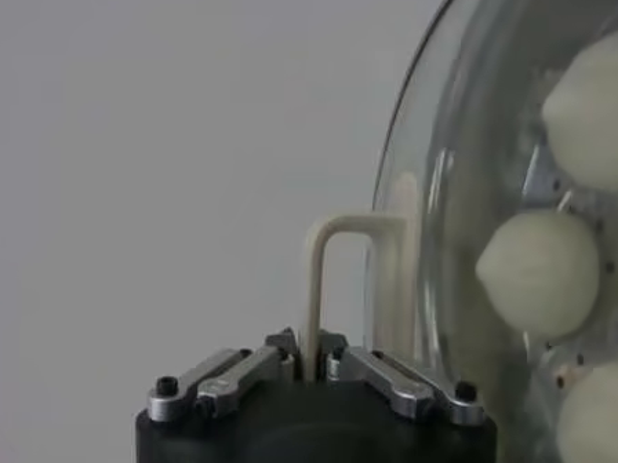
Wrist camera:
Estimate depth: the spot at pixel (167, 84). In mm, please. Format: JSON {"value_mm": 476}
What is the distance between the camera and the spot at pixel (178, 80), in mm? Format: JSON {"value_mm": 477}
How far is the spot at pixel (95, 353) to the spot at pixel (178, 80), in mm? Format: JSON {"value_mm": 304}
